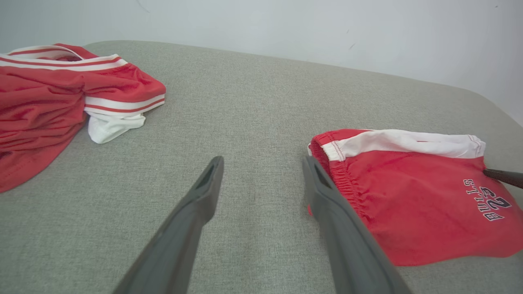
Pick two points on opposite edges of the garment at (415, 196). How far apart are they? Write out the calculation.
Actual span ≈ 14.6 cm
Opposite edges: (415, 132), (415, 265)
Span in pixels = 265 - 132 = 133 px
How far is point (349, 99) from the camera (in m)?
0.332
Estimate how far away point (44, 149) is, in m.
0.187
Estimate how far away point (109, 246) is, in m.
0.158
